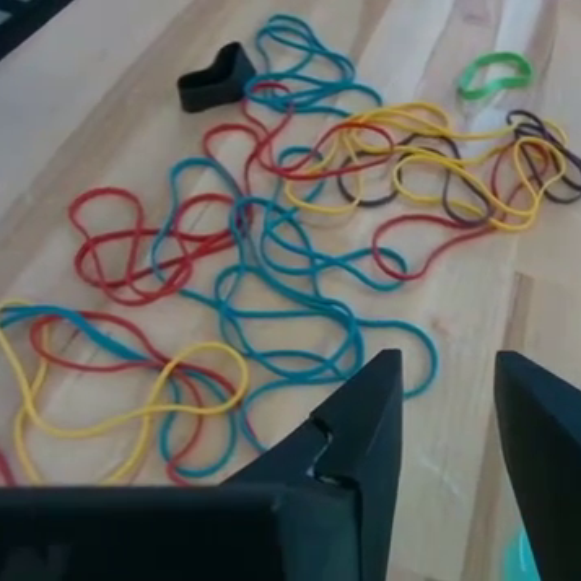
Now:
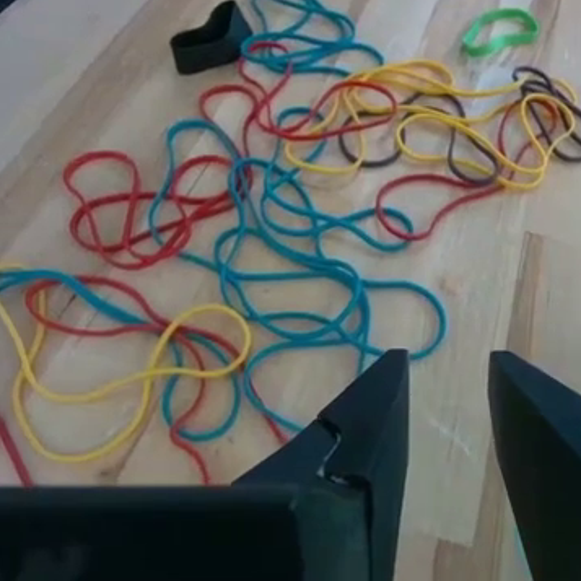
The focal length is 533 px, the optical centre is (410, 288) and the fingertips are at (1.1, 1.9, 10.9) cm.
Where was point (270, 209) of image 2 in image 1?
[270, 247]
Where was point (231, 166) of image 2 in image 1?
[233, 204]
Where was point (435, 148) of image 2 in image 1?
[430, 189]
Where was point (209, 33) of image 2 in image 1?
[214, 74]
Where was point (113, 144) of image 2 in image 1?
[118, 180]
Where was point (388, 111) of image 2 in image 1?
[385, 151]
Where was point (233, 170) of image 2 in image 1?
[234, 208]
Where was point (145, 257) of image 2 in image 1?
[147, 294]
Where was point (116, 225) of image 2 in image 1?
[119, 261]
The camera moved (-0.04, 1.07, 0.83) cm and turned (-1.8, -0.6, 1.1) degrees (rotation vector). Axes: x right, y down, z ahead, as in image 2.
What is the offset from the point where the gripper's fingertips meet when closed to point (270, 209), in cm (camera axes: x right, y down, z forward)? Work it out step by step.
Same point in image 1: (270, 247)
Lens distortion: small
With the camera's turn undone = (270, 247) rotated by (1.8, 0.6, -1.1) degrees = (275, 233)
Parallax in y = 233 - 209 = 24 px
Pixels from centre = 233 - 288 = -55 px
Depth = (focal length * move down - pixels from centre * move ahead) / parallax = (533 * 1.07 - (-55) * 0.83) / 24 = (570.31 - (-45.65)) / 24 = 615.96 / 24 = 25.7 cm
Right of the camera = (x - centre x) * depth / focal length = (270 - 410) * 25.7 / 533 = -6.8 cm
Down from the camera = (y - centre y) * depth / focal length = (209 - 288) * 25.7 / 533 = -3.8 cm
From the fingertips = (right, down, depth) - fingertips = (-6.8, -3.8, 25.7) - (1.1, 1.9, 10.9) = (-7.9, -5.7, 14.8) cm
Between the fingers? no
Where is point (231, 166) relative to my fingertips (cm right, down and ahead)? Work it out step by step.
Same point in image 1: (233, 204)
Lens distortion: small
With the camera's turn undone = (233, 204) rotated by (1.8, 0.6, -1.1) degrees = (237, 190)
Parallax in y = 190 - 166 = 24 px
Pixels from centre = 190 - 288 = -98 px
Depth = (focal length * move down - pixels from centre * move ahead) / parallax = (533 * 1.07 - (-98) * 0.83) / 24 = (570.31 - (-81.34)) / 24 = 651.65 / 24 = 27.2 cm
Right of the camera = (x - centre x) * depth / focal length = (231 - 410) * 27.2 / 533 = -9.1 cm
Down from the camera = (y - centre y) * depth / focal length = (166 - 288) * 27.2 / 533 = -6.2 cm
From the fingertips = (right, down, depth) - fingertips = (-9.1, -6.2, 27.2) - (1.1, 1.9, 10.9) = (-10.2, -8.1, 16.3) cm
Between the fingers? no
